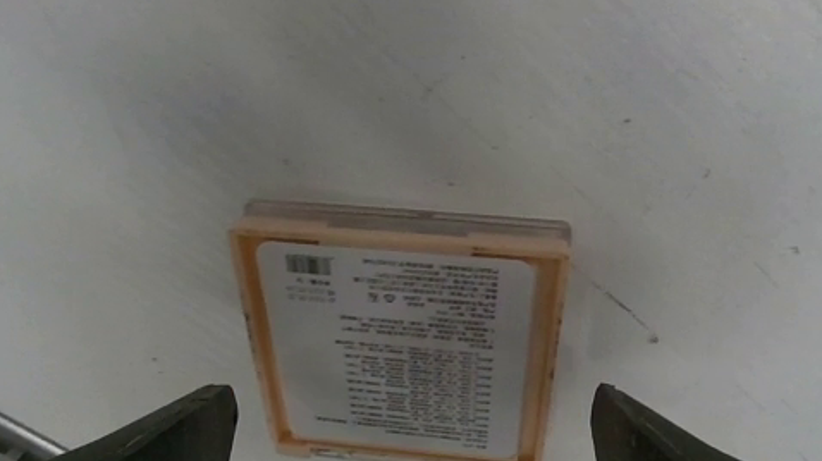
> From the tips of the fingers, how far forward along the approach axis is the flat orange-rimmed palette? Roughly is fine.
0.01 m
